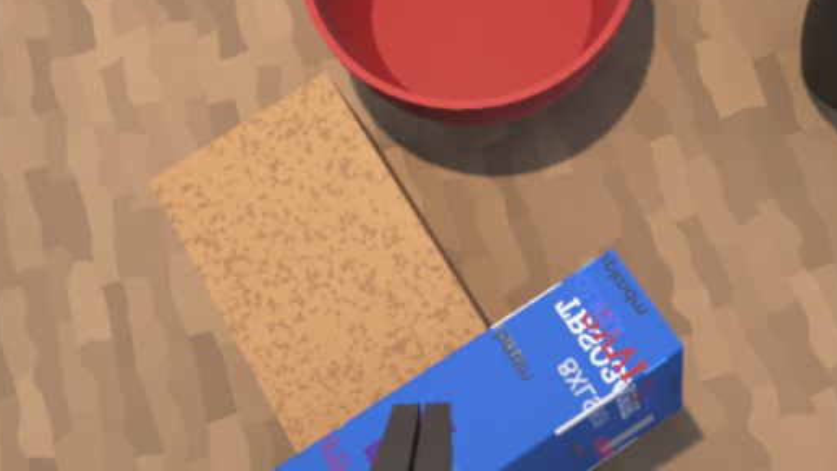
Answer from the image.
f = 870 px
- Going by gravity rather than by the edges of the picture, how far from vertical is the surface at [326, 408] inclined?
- 90 degrees
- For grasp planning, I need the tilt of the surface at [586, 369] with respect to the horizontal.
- 12 degrees
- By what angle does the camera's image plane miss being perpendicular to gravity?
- 14 degrees
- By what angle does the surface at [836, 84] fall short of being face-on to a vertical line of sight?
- 82 degrees
